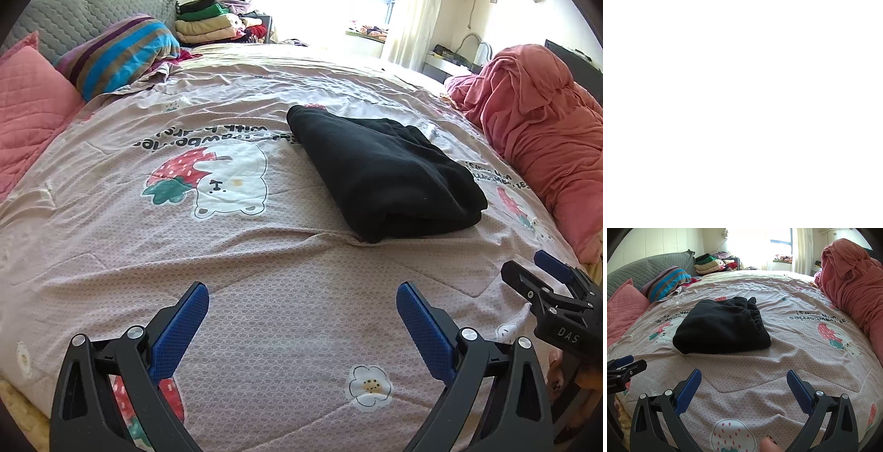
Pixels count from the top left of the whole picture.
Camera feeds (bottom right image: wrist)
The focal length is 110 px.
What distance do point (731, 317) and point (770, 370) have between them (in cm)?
13.0

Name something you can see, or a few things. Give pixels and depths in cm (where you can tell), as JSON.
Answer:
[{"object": "black garment", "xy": [721, 326], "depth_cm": 19.5}, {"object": "pink strawberry-print bedspread", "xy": [788, 349], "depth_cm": 18.7}, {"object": "heaped red-pink blanket", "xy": [852, 285]}, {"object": "grey headboard", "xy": [650, 268]}, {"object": "pink pillow", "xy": [622, 309]}]

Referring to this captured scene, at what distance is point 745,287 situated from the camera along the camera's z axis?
562 millimetres

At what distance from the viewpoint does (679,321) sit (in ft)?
1.124

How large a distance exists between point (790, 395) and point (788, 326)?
18.9 cm

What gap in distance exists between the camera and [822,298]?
1.522 feet

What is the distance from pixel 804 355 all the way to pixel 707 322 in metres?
0.190

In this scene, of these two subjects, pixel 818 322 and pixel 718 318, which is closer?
pixel 718 318

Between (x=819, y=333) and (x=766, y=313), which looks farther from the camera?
(x=766, y=313)

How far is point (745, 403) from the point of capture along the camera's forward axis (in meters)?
0.129

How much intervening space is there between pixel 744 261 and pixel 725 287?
2.336 metres

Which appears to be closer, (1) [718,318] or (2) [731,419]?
(2) [731,419]

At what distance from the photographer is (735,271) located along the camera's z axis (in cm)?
140.1

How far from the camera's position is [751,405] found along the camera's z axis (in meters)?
0.125

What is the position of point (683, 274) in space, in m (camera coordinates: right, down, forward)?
(-0.628, -0.693, 0.806)

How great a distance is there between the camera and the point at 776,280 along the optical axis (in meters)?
0.631

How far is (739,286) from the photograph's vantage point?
1.912 ft

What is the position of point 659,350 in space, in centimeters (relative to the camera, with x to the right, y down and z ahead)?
(-23.4, 2.6, 22.4)
